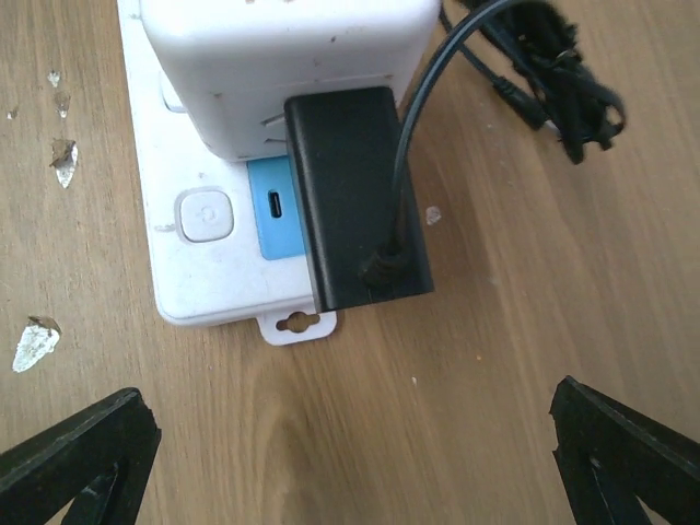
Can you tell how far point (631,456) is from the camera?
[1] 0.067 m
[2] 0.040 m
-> [1] 0.067 m
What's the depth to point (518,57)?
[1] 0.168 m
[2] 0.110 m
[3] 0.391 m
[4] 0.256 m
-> [2] 0.110 m
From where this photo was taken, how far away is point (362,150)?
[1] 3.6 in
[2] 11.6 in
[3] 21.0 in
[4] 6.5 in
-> [1] 3.6 in
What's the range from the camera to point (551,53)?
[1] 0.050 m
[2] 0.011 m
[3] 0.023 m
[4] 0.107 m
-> [4] 0.107 m
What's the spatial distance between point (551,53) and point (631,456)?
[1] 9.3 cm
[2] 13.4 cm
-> [1] 9.3 cm
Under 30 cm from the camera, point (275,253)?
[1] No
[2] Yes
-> [2] Yes
